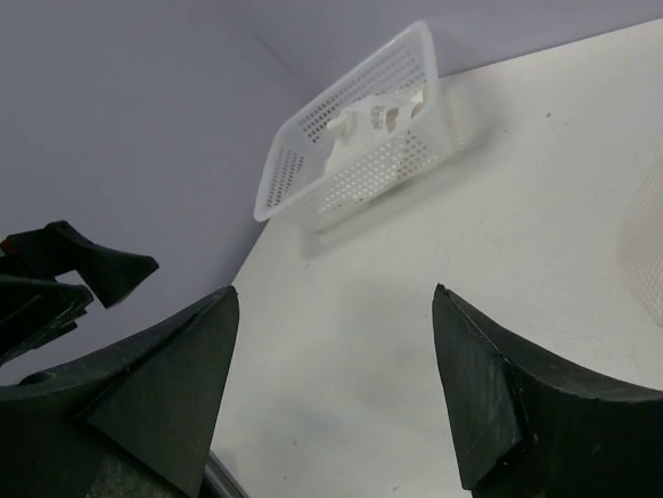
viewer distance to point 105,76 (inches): 30.8
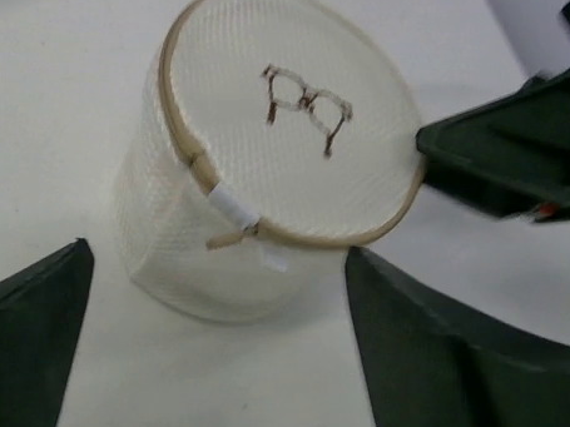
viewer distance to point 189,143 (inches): 8.2
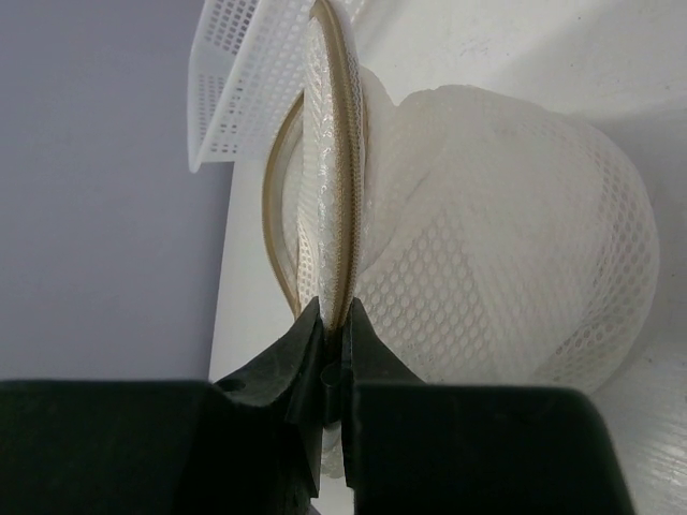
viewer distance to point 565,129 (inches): 7.4
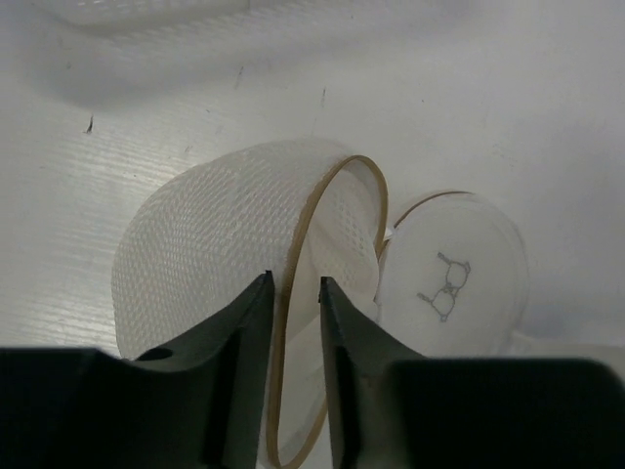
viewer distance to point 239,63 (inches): 10.9
